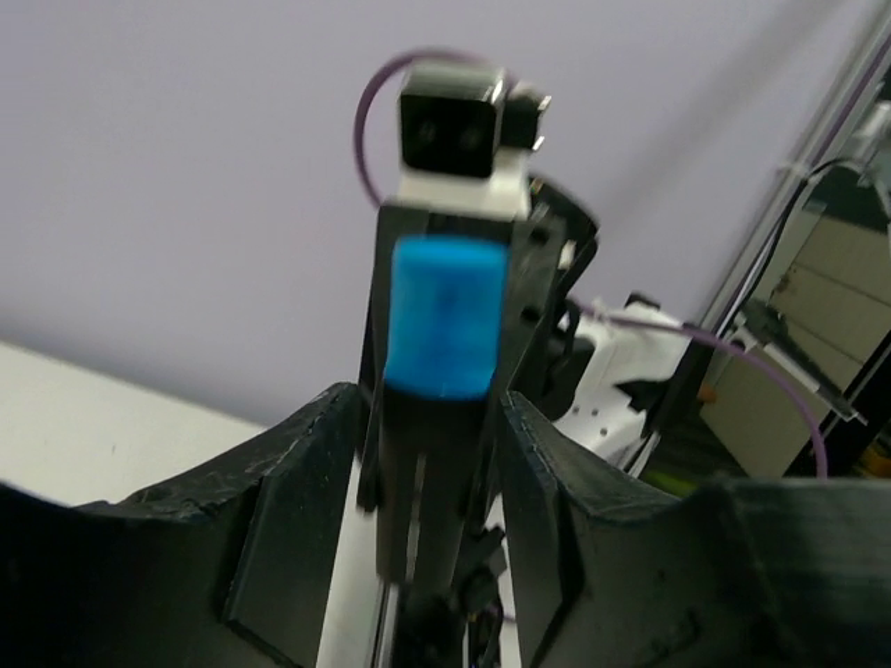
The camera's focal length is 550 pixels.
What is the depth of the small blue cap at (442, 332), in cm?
13.5
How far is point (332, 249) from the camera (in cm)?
69.6
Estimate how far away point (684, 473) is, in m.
2.855
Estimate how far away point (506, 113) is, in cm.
22.3
